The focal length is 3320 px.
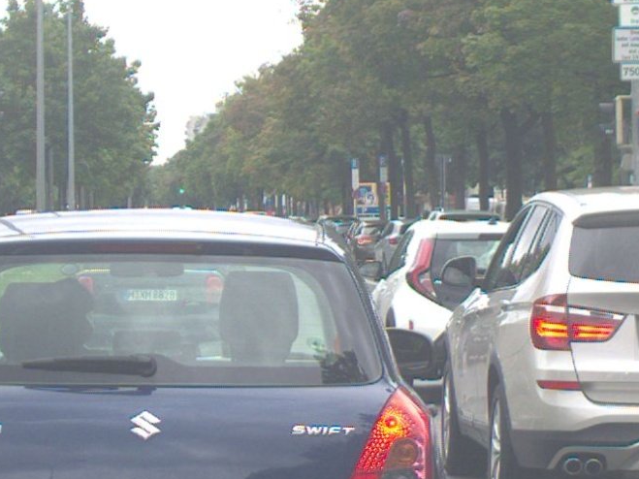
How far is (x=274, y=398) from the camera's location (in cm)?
825

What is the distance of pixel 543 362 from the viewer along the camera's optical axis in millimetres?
15726

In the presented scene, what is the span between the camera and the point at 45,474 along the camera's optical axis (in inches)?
325

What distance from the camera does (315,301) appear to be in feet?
31.0

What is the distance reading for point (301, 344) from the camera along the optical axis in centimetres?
868

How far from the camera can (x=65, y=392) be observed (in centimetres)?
831

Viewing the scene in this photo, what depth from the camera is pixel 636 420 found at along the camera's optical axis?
15333 mm

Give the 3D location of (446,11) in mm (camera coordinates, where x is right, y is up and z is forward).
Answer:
(2539, 4562, 67009)

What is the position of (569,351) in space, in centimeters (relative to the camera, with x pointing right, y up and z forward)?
(115, -52, 1545)

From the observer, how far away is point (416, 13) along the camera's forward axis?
7673cm

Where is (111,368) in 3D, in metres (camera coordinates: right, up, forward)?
(-0.55, -0.34, 8.78)

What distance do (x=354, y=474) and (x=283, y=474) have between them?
0.18 m

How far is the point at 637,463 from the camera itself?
15344 mm
